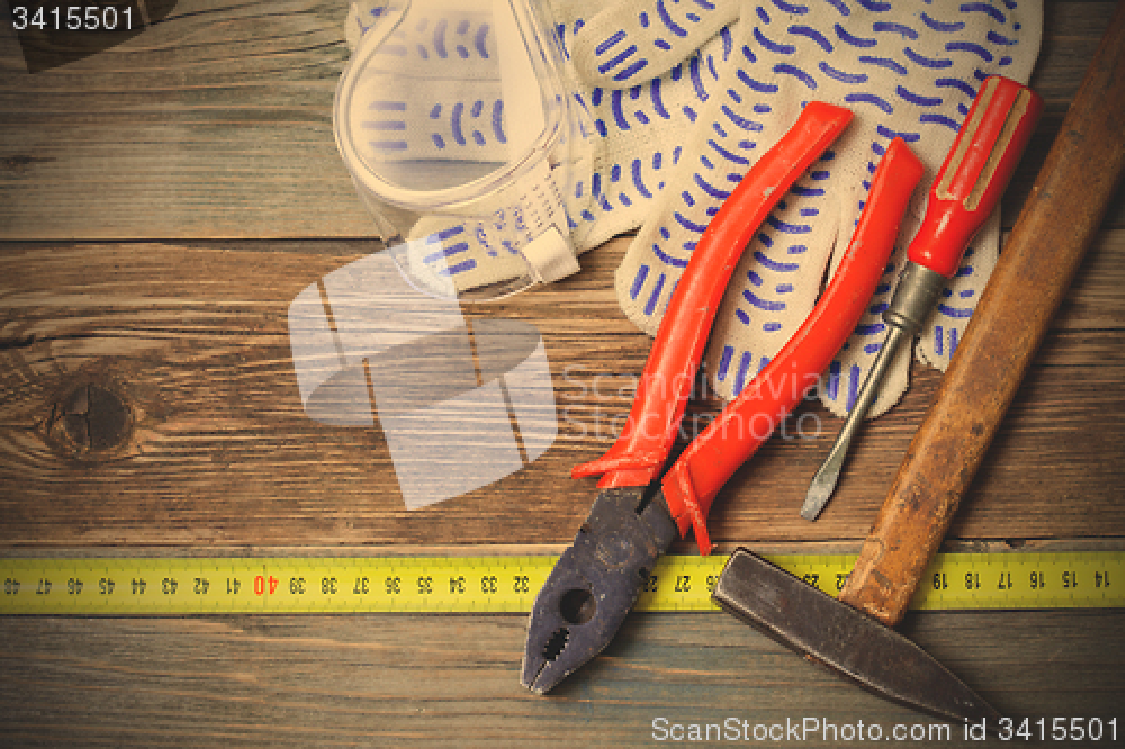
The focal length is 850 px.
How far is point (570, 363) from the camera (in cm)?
30.1
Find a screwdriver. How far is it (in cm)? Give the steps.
Pixel: (941, 244)
Opposite edges: (806, 518), (1018, 86)
Apparent size = sqrt((1018 - 806)^2 + (518 - 86)^2) = 481 px
Actual size: about 15.1 cm
Depth = focal length * actual size / apparent size = 850 * 15.1 / 481 = 26.7 cm
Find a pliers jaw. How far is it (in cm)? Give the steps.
Pixel: (595, 583)
Opposite edges: (529, 689), (653, 491)
Apparent size = sqrt((653 - 529)^2 + (689 - 491)^2) = 234 px
Actual size: about 7.2 cm
Depth = focal length * actual size / apparent size = 850 * 7.2 / 234 = 26.2 cm
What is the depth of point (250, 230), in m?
0.312
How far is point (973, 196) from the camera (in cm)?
26.5
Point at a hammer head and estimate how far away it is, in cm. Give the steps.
Pixel: (844, 639)
Opposite edges: (723, 572), (995, 723)
Apparent size = sqrt((995 - 723)^2 + (723 - 572)^2) = 311 px
Actual size: about 9.4 cm
Depth = focal length * actual size / apparent size = 850 * 9.4 / 311 = 25.7 cm
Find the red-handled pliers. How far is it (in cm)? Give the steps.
Pixel: (667, 390)
Opposite edges: (532, 687), (892, 142)
Apparent size = sqrt((892 - 532)^2 + (687 - 142)^2) = 653 px
Actual size: about 20.2 cm
Depth = focal length * actual size / apparent size = 850 * 20.2 / 653 = 26.3 cm
